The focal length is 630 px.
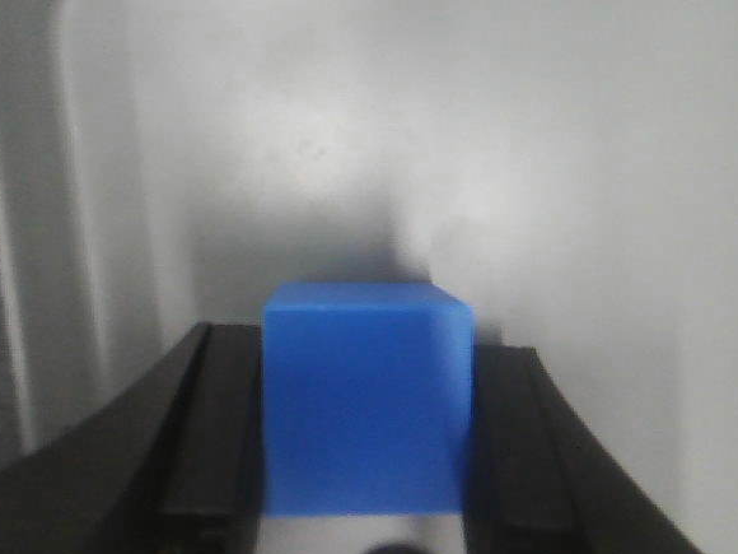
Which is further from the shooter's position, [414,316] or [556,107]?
[556,107]

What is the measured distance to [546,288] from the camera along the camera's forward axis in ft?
0.454

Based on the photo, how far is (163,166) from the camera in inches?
5.35

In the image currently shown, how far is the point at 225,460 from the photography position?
0.271 ft

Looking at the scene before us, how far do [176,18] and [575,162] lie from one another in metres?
0.091

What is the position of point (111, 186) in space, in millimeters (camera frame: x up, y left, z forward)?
(20, 56, 135)

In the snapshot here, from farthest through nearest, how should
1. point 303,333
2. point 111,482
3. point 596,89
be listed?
point 596,89 > point 303,333 > point 111,482

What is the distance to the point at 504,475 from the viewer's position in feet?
0.268

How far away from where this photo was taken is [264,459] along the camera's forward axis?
0.324 feet

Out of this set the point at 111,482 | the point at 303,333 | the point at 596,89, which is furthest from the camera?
the point at 596,89

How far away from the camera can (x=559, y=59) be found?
0.433 feet

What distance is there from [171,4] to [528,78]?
7.8 centimetres

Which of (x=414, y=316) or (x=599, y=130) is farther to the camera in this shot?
(x=599, y=130)

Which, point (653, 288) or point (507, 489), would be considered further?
point (653, 288)

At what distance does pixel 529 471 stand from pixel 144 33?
0.115 meters

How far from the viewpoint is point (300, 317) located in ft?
0.321

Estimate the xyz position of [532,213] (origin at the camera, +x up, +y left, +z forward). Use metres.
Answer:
(0.014, -0.035, 0.136)

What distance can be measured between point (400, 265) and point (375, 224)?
0.010m

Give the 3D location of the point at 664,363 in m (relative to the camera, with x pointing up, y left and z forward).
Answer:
(-0.019, -0.066, 0.146)

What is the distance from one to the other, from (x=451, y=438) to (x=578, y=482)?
0.079 feet

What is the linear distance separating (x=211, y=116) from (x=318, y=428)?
0.074 m

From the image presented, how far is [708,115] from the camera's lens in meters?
0.137

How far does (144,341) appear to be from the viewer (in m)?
0.139
